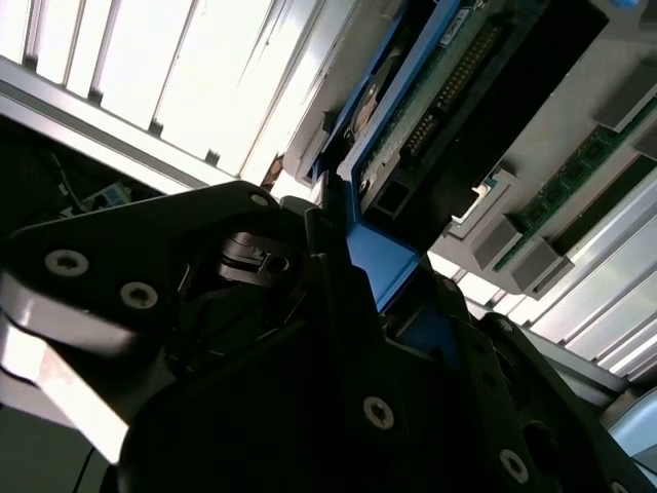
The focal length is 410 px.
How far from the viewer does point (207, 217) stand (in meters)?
0.096

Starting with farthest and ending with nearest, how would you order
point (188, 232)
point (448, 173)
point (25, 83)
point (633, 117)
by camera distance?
point (25, 83) > point (633, 117) > point (448, 173) > point (188, 232)

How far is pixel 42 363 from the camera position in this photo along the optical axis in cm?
6.5

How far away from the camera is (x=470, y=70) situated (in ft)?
0.347

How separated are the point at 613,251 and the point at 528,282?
3.06 inches

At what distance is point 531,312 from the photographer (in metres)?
0.327

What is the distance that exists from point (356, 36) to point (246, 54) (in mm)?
65

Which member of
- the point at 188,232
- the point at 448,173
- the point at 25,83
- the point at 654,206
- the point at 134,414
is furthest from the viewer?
the point at 654,206

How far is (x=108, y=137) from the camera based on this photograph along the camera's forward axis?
0.266m

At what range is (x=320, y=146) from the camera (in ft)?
0.756

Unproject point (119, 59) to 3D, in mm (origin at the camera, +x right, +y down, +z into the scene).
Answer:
(-124, -111, 240)

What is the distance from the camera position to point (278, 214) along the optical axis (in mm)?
116

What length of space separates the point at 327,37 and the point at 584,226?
0.204 metres

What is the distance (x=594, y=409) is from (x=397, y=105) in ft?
1.277

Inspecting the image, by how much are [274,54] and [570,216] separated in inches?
8.62

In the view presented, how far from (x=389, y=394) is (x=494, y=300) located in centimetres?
28.5

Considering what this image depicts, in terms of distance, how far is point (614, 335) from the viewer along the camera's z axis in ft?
1.105

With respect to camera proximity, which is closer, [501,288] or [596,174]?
[596,174]

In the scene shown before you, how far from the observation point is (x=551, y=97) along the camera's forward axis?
23.7 cm

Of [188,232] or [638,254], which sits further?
[638,254]

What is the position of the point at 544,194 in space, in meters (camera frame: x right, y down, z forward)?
(0.140, -0.032, 0.259)

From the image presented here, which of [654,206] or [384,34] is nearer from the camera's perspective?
[384,34]

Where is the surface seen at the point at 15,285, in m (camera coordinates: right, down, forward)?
(-0.047, 0.006, 0.060)
